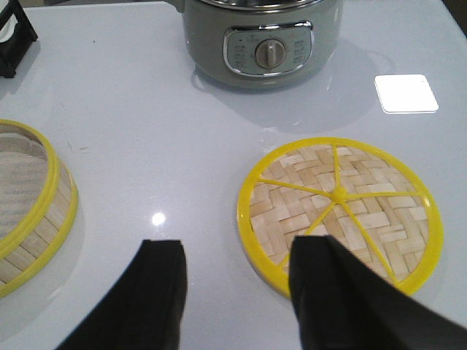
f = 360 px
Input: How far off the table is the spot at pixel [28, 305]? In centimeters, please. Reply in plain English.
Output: Measured up from the table, the spot at pixel [28, 305] is at 0.0 cm.
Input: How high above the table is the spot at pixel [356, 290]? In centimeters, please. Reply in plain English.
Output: Relative to the table, the height of the spot at pixel [356, 290] is 29.3 cm.
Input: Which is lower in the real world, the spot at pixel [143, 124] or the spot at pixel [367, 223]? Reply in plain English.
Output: Of the spot at pixel [143, 124] and the spot at pixel [367, 223], the spot at pixel [143, 124] is lower.
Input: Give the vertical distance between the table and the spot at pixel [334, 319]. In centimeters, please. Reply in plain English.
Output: The spot at pixel [334, 319] is 29.2 cm above the table.
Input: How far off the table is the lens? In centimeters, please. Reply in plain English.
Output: The camera is 37.6 cm above the table.
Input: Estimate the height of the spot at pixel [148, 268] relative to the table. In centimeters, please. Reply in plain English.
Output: Measured up from the table, the spot at pixel [148, 268] is at 28.5 cm.
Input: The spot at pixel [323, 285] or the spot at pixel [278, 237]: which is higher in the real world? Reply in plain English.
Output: Of the spot at pixel [323, 285] and the spot at pixel [278, 237], the spot at pixel [323, 285] is higher.
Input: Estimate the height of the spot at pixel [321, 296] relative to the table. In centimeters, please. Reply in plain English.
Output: Relative to the table, the height of the spot at pixel [321, 296] is 28.7 cm.
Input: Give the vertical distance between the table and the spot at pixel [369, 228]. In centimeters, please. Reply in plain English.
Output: Relative to the table, the height of the spot at pixel [369, 228] is 3.6 cm.
